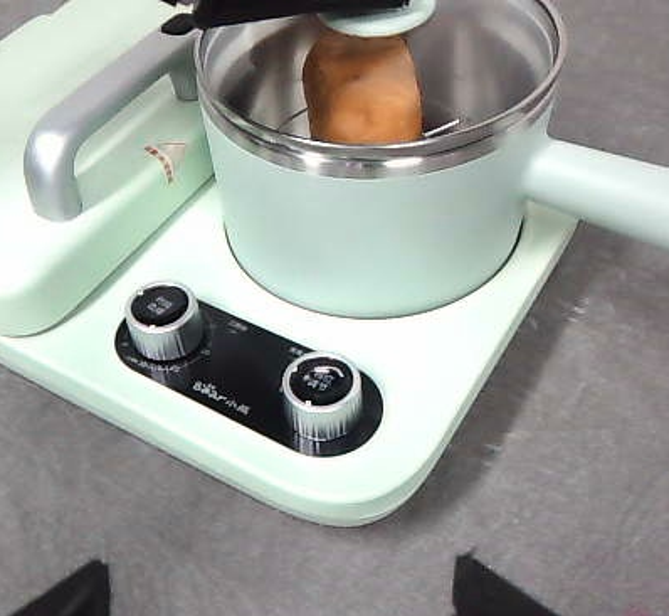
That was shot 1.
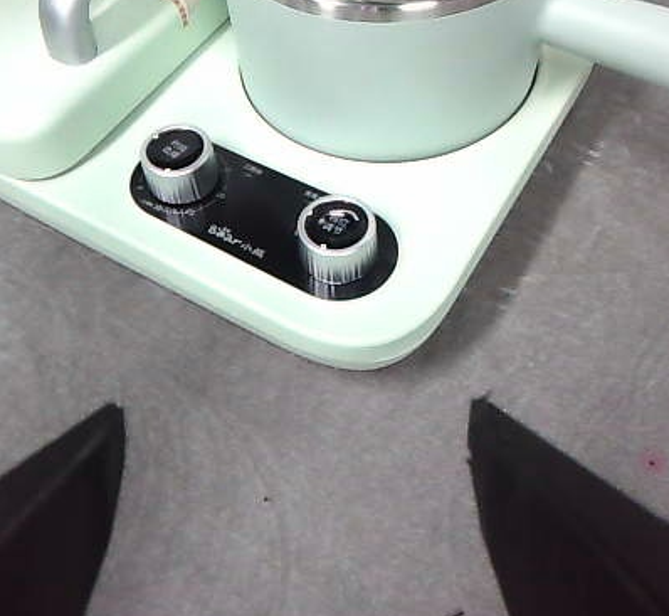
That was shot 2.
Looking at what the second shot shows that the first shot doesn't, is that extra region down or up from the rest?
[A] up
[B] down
[B] down
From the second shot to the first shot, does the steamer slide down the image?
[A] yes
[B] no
[A] yes
